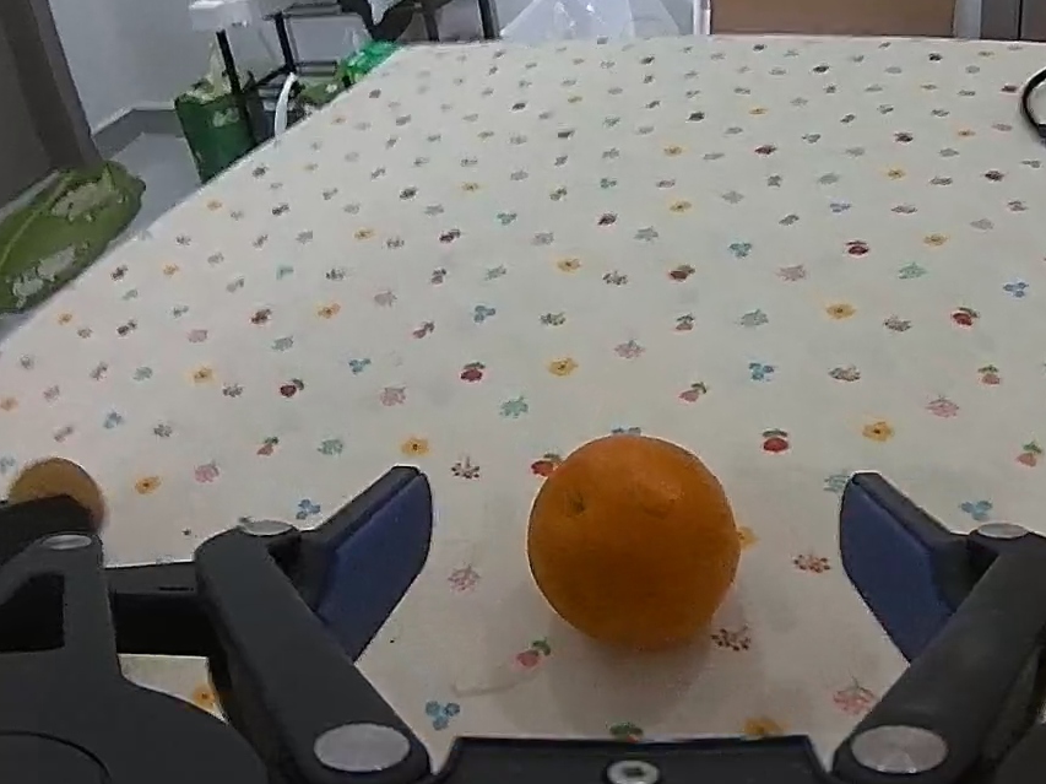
[request] i need the depth for the small orange at pixel (630, 538)
1) 0.229 m
2) 0.111 m
3) 0.159 m
[reply] 3
[request] Find the true width of the small orange at pixel (630, 538).
1) 0.078 m
2) 0.040 m
[reply] 2
